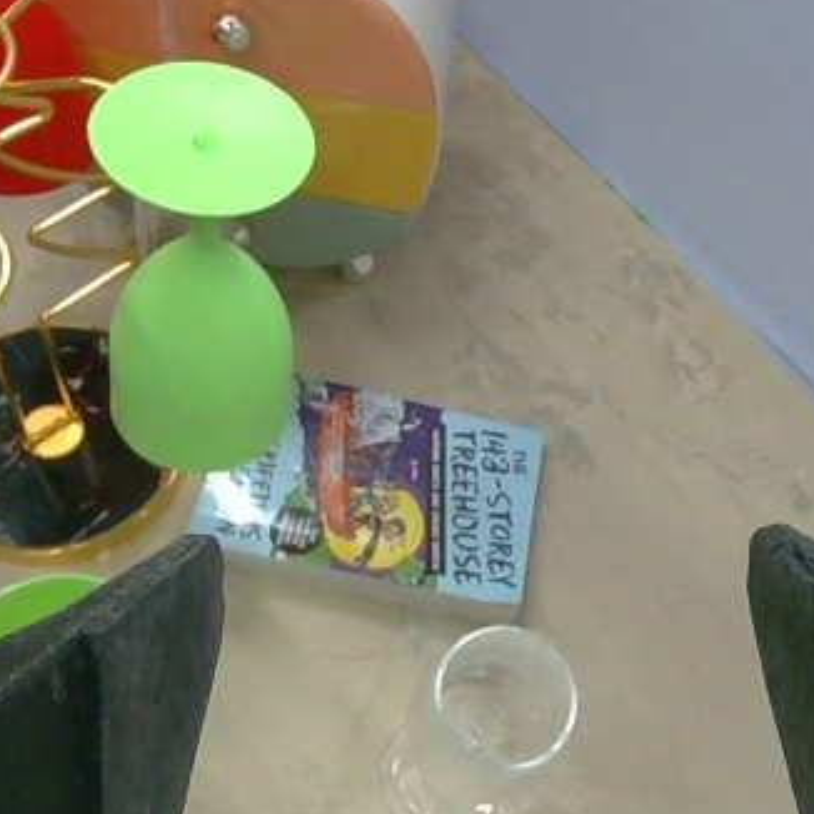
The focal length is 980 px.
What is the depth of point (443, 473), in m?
0.617
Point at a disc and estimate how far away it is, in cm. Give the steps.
Location: (201, 138)
Endpoints: (91, 139), (313, 139)
Size in the image = 313 - 91 = 222 px
Actual size ≈ 7.4 cm
Distance = focal length * actual size / size in the image = 980 * 7.4 / 222 = 32.7 cm
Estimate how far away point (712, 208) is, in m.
0.752
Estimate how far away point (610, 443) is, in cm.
67.7
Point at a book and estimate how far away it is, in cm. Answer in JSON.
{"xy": [395, 498], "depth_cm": 60.2}
